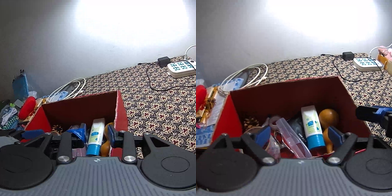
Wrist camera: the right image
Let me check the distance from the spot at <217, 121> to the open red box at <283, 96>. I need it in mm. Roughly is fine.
172
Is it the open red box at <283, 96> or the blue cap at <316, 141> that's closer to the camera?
blue cap
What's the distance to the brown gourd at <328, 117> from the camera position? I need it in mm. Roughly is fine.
265
